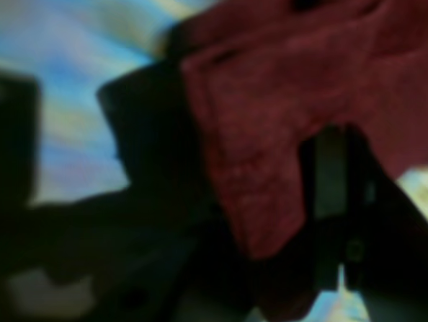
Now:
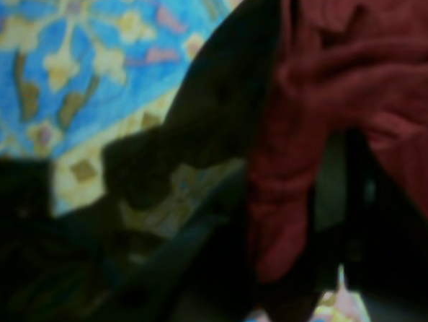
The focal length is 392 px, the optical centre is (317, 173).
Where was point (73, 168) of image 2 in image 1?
moved
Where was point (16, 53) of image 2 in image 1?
out of view
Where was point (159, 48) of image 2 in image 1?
out of view
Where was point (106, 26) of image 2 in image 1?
out of view
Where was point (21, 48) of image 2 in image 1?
out of view
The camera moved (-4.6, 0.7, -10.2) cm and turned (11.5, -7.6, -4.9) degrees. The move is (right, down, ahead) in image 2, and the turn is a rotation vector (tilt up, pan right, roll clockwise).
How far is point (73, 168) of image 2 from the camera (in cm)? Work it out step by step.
In image 1: it moved, so can't triangulate
Depth: about 16.0 cm
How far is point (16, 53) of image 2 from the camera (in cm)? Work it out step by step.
In image 1: out of view, so can't triangulate
Depth: about 14.7 cm
